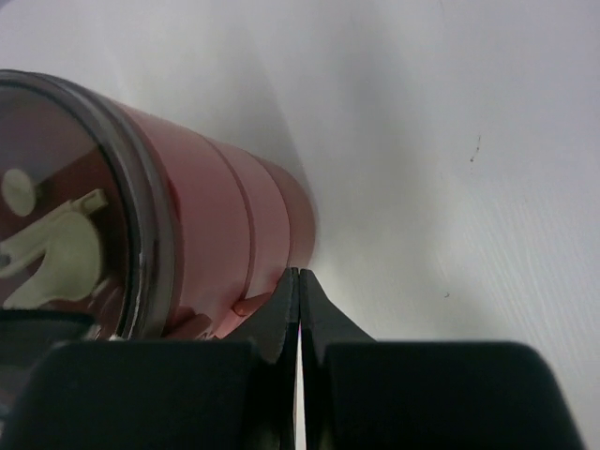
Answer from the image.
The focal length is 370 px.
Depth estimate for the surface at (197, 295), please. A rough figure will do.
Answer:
Roughly 0.15 metres
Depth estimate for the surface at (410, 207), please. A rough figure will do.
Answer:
Roughly 0.33 metres
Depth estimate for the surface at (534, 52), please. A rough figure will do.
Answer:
Roughly 0.30 metres
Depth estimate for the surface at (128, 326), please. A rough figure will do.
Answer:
Roughly 0.13 metres
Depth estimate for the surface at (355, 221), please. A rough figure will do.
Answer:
Roughly 0.35 metres
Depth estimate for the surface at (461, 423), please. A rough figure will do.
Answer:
Roughly 0.03 metres
